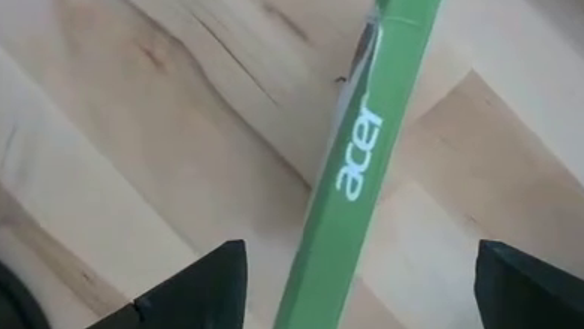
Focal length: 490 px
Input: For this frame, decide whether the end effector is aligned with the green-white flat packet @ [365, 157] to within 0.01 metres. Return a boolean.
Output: False
